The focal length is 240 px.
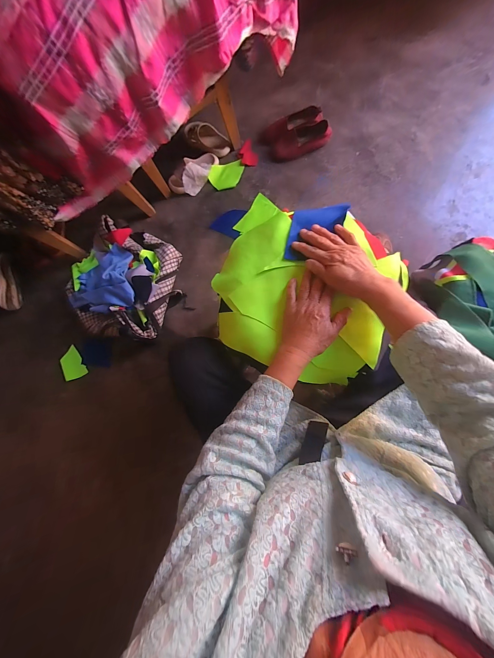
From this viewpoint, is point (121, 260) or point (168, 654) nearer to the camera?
point (168, 654)

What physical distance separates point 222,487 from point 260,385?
144 millimetres

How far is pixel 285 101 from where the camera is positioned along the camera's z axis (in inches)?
39.30

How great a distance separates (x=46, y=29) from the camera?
1.435 ft

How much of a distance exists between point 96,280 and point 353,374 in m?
0.966

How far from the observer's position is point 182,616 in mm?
160

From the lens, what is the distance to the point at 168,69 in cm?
56.3

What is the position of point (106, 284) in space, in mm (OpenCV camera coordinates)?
(-535, -169, 893)

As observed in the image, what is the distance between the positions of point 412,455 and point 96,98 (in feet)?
3.137

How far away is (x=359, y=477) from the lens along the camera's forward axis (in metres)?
0.278

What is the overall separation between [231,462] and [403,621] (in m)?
0.206

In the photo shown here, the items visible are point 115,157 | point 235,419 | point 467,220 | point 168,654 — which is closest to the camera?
point 168,654

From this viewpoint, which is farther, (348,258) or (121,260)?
(121,260)

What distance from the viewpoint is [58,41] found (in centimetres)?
44.9

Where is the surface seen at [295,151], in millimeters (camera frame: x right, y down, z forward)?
(195, -722, 953)

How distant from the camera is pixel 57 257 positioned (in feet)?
3.328

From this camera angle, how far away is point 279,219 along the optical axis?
1.499ft

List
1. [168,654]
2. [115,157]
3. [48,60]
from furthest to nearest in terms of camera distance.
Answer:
[115,157], [48,60], [168,654]

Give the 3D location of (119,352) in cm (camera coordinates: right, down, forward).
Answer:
(-54.8, 10.1, 100.7)

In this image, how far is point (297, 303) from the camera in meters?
0.413

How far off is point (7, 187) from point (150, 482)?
120.9 centimetres

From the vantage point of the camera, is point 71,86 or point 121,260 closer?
point 71,86

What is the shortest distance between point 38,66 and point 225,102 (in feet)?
1.855
